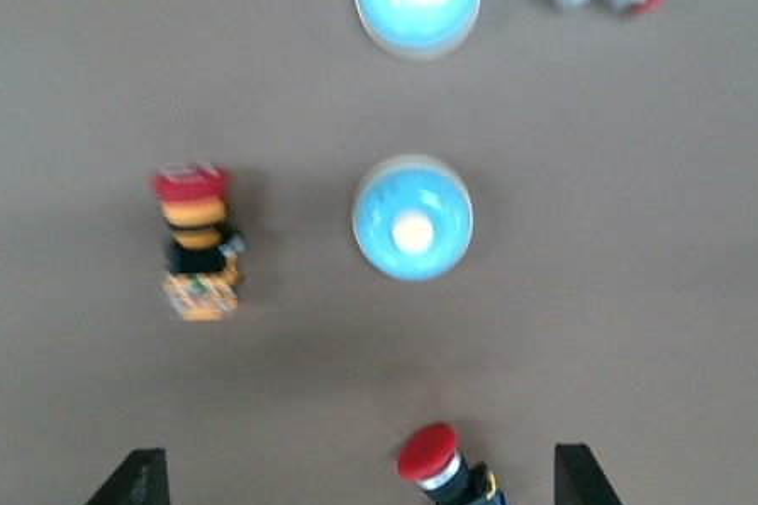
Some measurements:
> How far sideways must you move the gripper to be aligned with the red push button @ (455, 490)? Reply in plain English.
Close to 41 mm to the right.
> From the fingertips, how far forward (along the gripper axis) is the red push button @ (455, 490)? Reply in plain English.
184 mm from the fingertips.
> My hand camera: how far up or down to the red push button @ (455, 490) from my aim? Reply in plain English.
Target offset 111 mm down.
